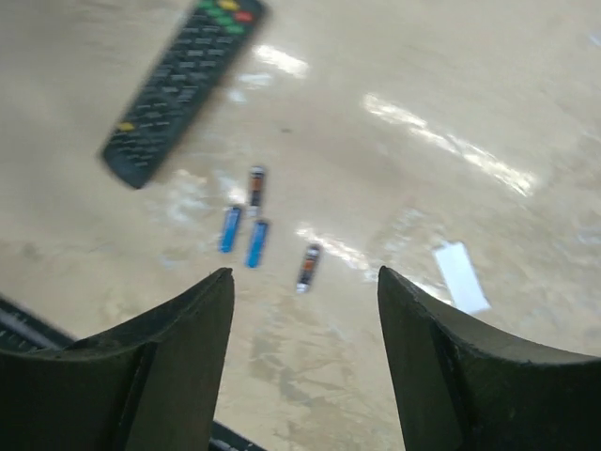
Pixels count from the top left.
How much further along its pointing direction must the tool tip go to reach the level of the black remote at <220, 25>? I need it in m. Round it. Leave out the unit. 0.21
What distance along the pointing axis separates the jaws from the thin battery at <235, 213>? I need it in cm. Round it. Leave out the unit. 13
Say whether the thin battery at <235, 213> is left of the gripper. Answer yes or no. yes
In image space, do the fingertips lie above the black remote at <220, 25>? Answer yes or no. no
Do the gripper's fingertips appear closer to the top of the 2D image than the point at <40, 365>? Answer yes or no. yes
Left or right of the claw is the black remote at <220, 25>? left
